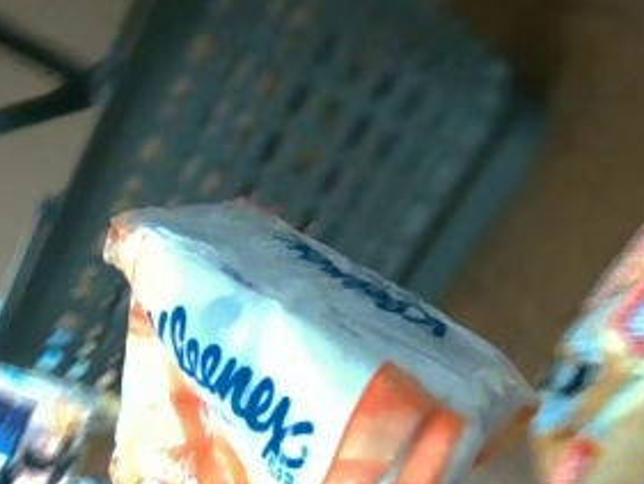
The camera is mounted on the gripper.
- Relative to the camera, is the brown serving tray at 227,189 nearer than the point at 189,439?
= not found
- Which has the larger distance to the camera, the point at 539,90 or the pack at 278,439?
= point at 539,90
